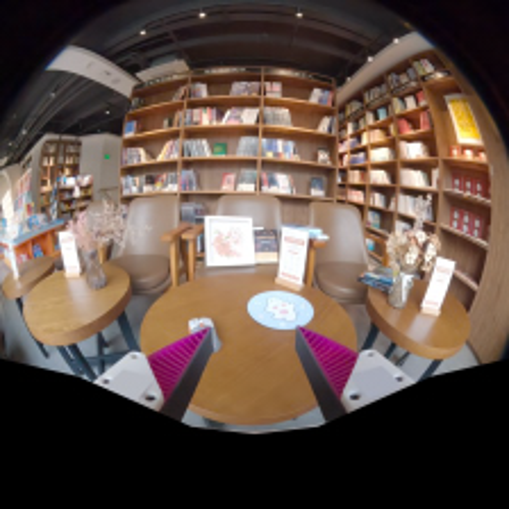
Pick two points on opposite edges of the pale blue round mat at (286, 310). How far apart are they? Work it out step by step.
True size ≈ 19.2 cm
Edges: (248, 310), (312, 310)
Apparent size = 312 - 248 = 64 px
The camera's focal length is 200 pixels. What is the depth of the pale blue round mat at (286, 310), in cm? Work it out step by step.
Depth = focal length · true size / apparent size = 200 · 19.2 / 64 = 60.0 cm
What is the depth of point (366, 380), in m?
0.069
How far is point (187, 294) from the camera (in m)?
0.625
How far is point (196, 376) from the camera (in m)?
0.105
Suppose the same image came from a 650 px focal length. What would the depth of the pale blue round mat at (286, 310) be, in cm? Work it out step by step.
Depth = focal length · true size / apparent size = 650 · 19.2 / 64 = 195.0 cm
